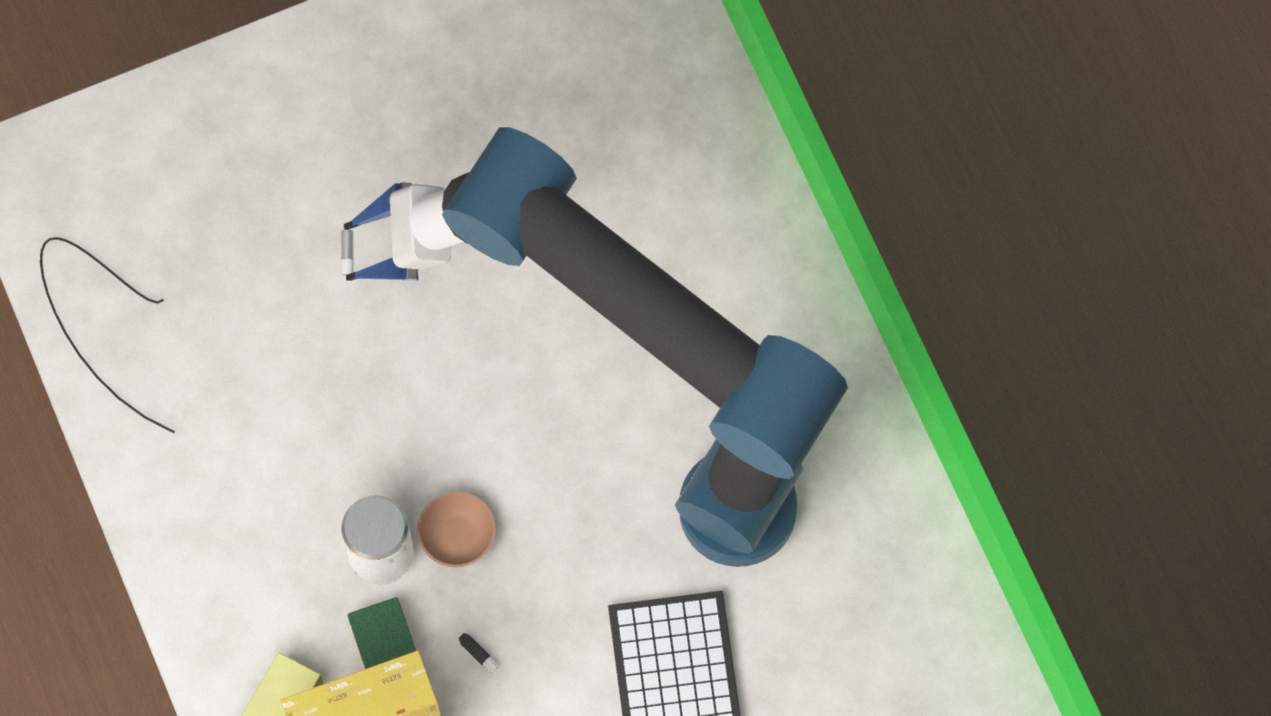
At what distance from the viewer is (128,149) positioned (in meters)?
4.717

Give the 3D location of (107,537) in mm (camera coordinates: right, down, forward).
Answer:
(-597, 203, 4566)

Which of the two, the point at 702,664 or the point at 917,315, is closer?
the point at 702,664

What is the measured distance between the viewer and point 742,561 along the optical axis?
4524 millimetres

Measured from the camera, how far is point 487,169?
4256 mm

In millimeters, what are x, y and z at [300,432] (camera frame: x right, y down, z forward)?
(-382, 84, 4604)

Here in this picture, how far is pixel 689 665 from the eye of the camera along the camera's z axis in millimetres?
4496

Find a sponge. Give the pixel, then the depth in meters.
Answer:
(381, 632), 4.491 meters

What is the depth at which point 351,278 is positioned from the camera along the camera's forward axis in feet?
14.824

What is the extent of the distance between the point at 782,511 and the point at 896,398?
19.9cm

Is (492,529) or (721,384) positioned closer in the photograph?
(721,384)

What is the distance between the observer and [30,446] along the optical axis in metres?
5.328

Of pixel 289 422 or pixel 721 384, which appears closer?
pixel 721 384

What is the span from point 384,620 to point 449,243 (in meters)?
0.442

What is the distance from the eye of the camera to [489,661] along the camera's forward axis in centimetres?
450.4

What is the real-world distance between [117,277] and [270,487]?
312 millimetres

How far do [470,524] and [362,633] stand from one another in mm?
181

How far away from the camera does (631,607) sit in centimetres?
452.1
